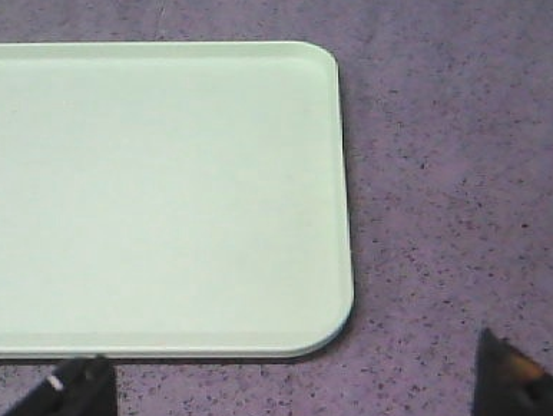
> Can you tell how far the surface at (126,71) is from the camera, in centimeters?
49.6 cm
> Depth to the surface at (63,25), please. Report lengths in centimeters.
55.2 cm
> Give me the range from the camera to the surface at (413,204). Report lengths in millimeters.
396 mm
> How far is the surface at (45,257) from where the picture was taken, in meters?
0.372 m
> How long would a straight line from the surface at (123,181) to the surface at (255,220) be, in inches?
3.3 in
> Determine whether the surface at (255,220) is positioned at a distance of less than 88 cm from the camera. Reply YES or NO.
YES
